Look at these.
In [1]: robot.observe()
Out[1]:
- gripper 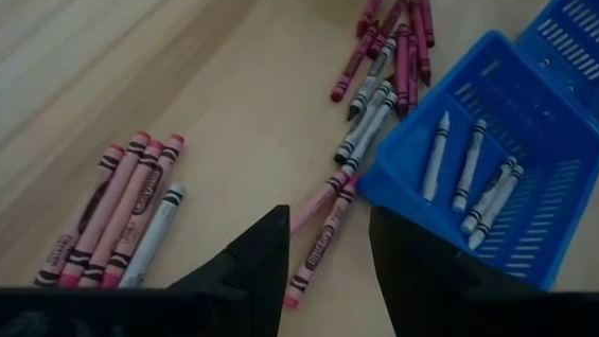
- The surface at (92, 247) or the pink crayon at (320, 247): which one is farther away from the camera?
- the pink crayon at (320, 247)
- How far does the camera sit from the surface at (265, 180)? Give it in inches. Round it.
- 8 in
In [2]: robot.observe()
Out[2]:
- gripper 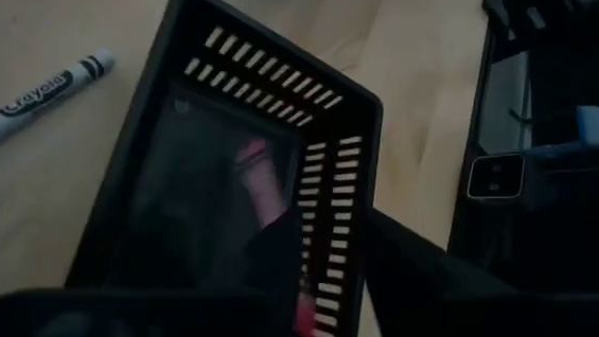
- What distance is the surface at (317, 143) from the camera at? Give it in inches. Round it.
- 8 in
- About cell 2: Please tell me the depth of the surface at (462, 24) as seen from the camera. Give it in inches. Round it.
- 14 in
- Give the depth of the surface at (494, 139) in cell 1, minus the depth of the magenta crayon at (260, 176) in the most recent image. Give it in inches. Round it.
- 3 in
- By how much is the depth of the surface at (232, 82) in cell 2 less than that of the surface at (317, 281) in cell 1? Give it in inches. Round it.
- 1 in
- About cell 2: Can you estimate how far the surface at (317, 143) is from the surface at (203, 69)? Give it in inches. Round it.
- 3 in
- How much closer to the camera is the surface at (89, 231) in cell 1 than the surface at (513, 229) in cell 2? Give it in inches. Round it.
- 4 in
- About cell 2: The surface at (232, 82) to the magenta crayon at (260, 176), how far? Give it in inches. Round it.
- 2 in
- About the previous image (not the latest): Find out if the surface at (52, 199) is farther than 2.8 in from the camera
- yes
